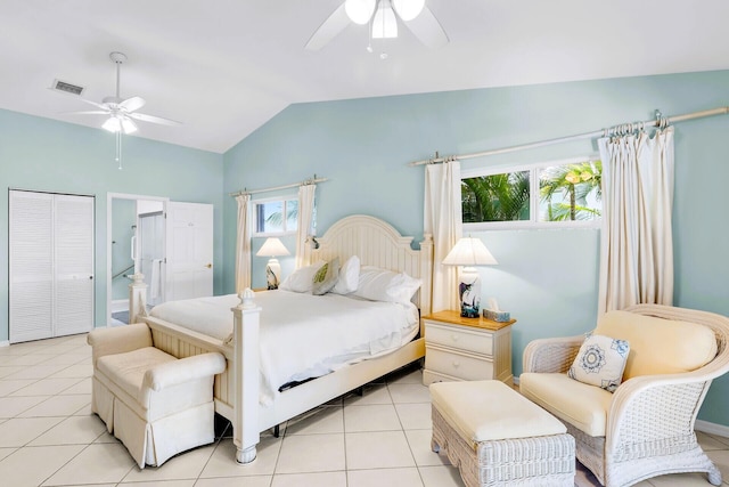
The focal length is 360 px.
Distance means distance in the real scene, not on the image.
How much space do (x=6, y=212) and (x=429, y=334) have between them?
5.25 meters

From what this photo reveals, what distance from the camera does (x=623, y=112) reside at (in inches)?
109

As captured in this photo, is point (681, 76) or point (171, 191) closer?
point (681, 76)

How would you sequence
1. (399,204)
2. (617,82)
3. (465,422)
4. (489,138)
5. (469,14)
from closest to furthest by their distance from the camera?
(465,422) → (469,14) → (617,82) → (489,138) → (399,204)

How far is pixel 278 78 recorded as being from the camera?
13.0 feet

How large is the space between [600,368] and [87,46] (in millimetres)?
4900

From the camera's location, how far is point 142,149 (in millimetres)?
5473

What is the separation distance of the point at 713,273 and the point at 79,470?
163 inches

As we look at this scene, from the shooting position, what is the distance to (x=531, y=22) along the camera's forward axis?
7.68 feet

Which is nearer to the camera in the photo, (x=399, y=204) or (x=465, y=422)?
(x=465, y=422)

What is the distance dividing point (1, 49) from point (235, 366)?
12.7ft

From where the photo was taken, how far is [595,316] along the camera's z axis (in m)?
2.89

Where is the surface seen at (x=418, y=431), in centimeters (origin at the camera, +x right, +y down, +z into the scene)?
(37, 130, 250)

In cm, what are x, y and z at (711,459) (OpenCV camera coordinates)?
(210, 130, 219)

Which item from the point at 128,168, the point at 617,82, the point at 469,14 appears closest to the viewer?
the point at 469,14

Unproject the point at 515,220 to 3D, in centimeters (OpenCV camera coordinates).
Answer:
(142, -21, 339)

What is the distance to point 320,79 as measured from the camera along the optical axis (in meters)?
3.84

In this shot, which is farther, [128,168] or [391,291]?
[128,168]

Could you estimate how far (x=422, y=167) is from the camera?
152 inches

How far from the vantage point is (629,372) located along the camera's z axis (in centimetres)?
216

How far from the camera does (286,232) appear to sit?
543 cm

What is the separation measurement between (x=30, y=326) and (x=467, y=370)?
5386 millimetres

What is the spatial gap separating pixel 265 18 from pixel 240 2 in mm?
214
